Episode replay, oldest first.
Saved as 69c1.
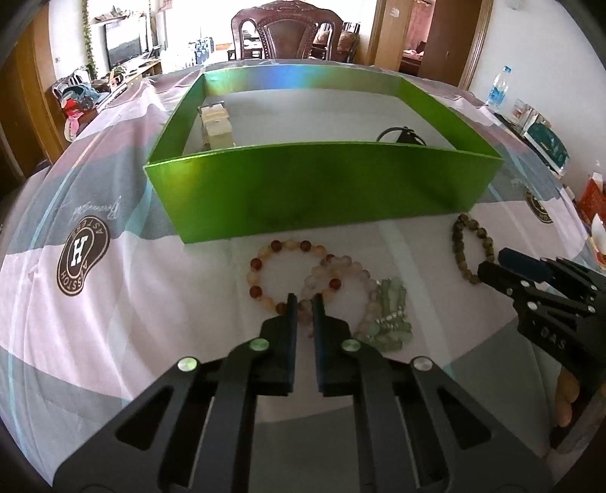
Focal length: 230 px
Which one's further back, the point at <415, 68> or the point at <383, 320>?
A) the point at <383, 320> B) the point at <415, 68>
B
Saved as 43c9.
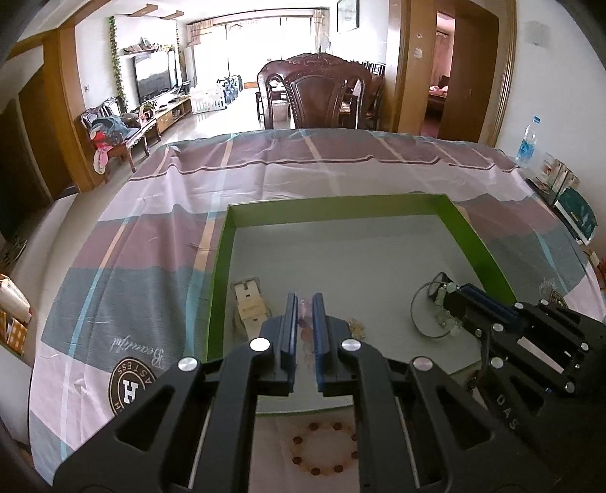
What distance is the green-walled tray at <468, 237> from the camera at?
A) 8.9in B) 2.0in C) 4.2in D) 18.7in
A
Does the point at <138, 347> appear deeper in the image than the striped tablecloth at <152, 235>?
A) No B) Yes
A
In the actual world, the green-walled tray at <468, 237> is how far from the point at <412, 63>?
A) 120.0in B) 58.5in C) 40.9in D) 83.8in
D
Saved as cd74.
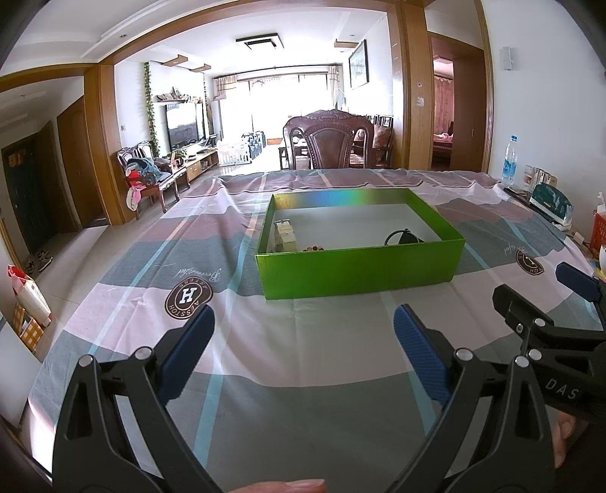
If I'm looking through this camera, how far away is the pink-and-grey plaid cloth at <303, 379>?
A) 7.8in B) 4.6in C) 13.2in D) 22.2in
A
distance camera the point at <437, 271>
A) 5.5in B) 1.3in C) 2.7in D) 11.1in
D
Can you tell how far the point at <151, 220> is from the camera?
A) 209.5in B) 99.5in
B
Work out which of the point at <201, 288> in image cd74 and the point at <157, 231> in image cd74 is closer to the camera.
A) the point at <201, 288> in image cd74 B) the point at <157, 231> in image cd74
A
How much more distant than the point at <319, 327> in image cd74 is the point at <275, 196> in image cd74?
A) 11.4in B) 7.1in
B
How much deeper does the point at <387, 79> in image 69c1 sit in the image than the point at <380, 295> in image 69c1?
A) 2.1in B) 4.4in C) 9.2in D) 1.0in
B
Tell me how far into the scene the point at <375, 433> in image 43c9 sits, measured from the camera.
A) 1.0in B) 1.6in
B
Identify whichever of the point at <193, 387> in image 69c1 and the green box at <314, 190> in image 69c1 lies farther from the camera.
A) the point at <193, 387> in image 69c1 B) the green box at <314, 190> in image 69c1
B
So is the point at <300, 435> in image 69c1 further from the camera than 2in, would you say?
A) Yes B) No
A
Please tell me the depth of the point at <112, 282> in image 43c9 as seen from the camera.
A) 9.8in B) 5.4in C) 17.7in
A
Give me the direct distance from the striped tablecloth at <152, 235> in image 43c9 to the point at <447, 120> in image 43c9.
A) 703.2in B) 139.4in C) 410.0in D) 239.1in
B
